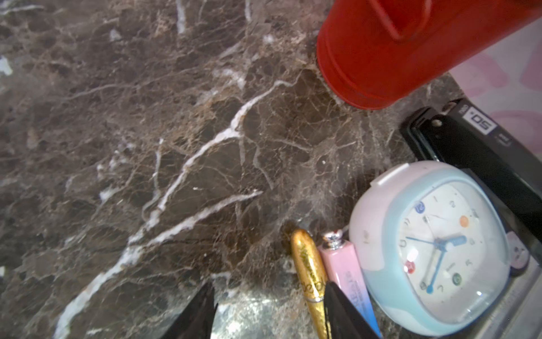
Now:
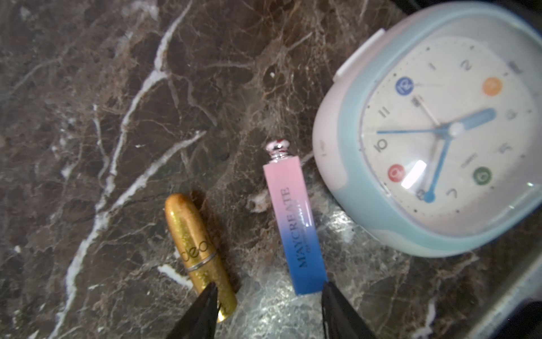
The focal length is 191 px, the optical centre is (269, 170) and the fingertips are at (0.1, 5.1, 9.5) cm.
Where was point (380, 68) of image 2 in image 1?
[416, 196]
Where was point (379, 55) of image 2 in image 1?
[413, 185]
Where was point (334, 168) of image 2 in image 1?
[374, 255]
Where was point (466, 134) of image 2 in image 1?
[452, 250]
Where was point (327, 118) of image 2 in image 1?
[373, 215]
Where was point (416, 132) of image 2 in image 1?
[424, 240]
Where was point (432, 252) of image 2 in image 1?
[427, 332]
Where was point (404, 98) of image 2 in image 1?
[418, 215]
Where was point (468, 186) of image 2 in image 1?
[449, 285]
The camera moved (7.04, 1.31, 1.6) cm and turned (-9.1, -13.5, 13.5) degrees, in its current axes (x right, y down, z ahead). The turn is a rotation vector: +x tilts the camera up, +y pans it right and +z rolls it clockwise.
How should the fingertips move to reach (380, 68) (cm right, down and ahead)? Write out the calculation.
Match in image 1: (416, 196)
Lens distortion: small
Corrected for the turn = (416, 196) rotated by (9.1, 13.5, -13.5) degrees = (505, 118)
Parallax in x = 505 − 380 = 125 px
Pixels from centre = 505 − 269 = 236 px
Depth = (focal length × move right − pixels from centre × move ahead) / parallax = (191 × 7.04 − 236 × 1.6) / 125 = (1344.64 − 377.6) / 125 = 967.04 / 125 = 7.7 cm
Right of the camera ≈ 4.5 cm
Down from the camera ≈ -3.8 cm
From the fingertips = (right, down, depth) − fingertips = (4.5, -3.8, 7.7) − (0.1, 5.1, 9.5) = (4.4, -8.9, -1.8) cm
Between the fingers? no
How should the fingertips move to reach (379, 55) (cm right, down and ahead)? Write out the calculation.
Match in image 1: (413, 185)
Lens distortion: small
Corrected for the turn = (413, 185) rotated by (9.1, 13.5, -13.5) degrees = (499, 105)
Parallax in x = 499 − 379 = 120 px
Pixels from centre = 499 − 269 = 230 px
Depth = (focal length × move right − pixels from centre × move ahead) / parallax = (191 × 7.04 − 230 × 1.6) / 120 = (1344.64 − 368) / 120 = 976.64 / 120 = 8.1 cm
Right of the camera ≈ 4.7 cm
Down from the camera ≈ -4.6 cm
From the fingertips = (right, down, depth) − fingertips = (4.7, -4.6, 8.1) − (0.1, 5.1, 9.5) = (4.6, -9.7, -1.4) cm
Between the fingers? no
